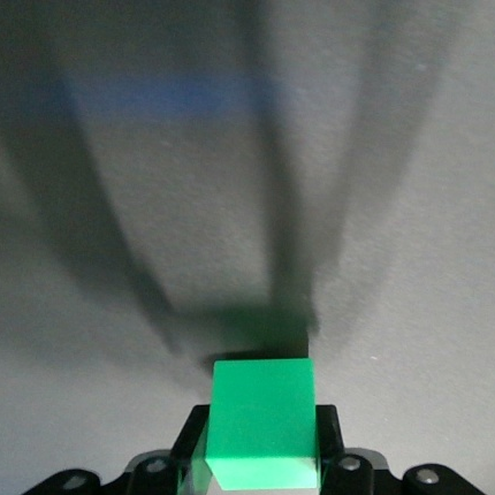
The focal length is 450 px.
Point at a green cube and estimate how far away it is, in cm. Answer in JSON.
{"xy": [260, 448], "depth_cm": 13.3}
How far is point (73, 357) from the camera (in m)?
0.154
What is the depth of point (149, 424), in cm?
20.1
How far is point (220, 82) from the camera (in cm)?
8.5
